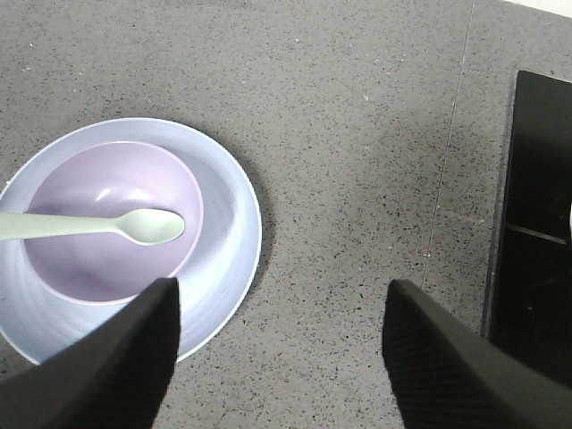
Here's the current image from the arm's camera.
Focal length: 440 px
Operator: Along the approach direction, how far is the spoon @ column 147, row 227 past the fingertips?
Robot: 0.249 m
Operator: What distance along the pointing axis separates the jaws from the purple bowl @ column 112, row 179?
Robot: 0.279 m
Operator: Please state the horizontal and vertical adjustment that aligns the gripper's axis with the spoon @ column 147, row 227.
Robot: 0.116 m left and 0.089 m down
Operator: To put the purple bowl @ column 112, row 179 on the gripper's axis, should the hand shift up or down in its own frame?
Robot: down
